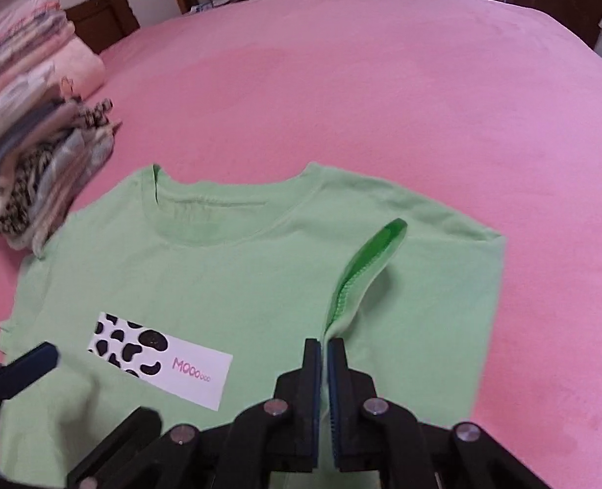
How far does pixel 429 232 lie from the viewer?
0.18m

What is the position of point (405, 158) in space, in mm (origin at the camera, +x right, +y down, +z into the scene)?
(87, -74, 235)

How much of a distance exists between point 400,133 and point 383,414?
250 millimetres

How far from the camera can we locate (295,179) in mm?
235

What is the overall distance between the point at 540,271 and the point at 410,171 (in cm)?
12.7

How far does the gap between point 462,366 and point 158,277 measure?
21.8 cm

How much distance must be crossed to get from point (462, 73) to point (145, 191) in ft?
1.36

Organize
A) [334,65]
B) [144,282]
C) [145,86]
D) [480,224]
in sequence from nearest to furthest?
1. [480,224]
2. [144,282]
3. [334,65]
4. [145,86]

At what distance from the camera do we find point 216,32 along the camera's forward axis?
697 millimetres

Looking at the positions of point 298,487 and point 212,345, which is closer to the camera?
point 298,487

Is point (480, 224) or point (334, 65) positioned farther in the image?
point (334, 65)

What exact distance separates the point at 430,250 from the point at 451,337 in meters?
0.06

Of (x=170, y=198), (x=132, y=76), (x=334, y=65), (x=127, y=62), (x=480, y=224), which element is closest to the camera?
(x=480, y=224)

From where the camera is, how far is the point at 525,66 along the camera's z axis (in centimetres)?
32.0

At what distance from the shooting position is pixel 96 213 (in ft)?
0.95

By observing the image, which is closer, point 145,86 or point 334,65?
point 334,65

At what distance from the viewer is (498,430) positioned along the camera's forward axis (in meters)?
0.12

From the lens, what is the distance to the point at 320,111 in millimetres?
299

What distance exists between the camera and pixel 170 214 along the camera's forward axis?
0.815 ft

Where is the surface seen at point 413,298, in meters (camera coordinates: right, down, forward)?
(0.065, 0.031, 0.163)

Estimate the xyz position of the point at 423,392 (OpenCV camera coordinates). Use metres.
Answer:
(0.064, 0.077, 0.134)

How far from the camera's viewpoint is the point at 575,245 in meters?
0.16

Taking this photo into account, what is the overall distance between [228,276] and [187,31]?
3.693 ft
